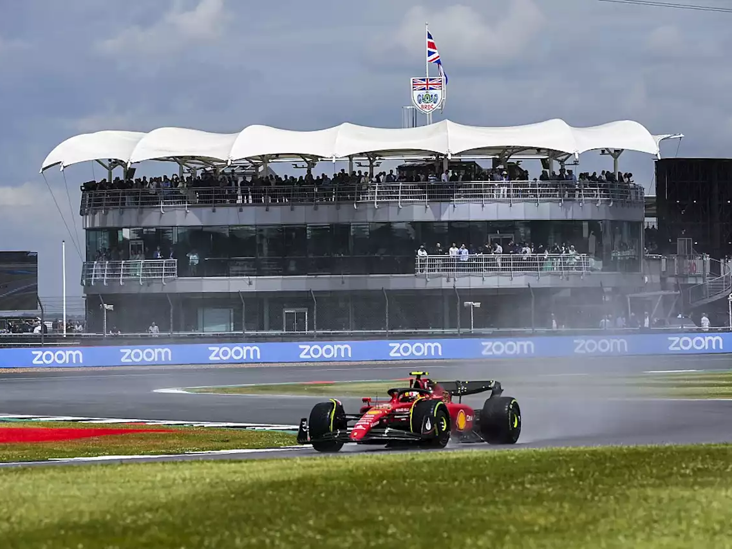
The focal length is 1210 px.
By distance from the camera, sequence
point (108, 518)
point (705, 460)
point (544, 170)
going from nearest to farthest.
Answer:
point (108, 518)
point (705, 460)
point (544, 170)

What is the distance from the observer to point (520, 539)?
908 centimetres

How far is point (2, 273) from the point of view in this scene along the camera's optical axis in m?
71.0

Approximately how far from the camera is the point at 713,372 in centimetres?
3993

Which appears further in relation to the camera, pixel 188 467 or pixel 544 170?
pixel 544 170

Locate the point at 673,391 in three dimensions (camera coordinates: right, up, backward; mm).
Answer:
(8070, -3073, -31629)

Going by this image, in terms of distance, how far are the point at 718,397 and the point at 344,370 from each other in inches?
779

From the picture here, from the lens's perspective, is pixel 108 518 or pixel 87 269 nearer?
pixel 108 518

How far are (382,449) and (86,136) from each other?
173 ft

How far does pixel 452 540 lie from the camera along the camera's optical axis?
901 centimetres

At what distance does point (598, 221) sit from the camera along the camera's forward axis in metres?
63.8

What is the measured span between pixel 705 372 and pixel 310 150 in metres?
28.6

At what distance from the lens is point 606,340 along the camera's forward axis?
50837 millimetres

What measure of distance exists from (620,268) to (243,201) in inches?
799

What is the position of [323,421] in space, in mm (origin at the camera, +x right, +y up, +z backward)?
(-628, -2169, -17811)

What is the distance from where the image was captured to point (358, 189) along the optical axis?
62718 millimetres

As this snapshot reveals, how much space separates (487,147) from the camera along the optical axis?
205ft

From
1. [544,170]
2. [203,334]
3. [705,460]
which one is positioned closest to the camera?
[705,460]

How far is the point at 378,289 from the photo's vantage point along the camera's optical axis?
2403 inches

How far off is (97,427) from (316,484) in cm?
1440

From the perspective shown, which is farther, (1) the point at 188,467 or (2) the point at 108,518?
(1) the point at 188,467

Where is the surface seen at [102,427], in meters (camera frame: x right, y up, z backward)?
(-5.49, -3.19, -25.10)

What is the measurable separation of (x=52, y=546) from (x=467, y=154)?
58.5 metres
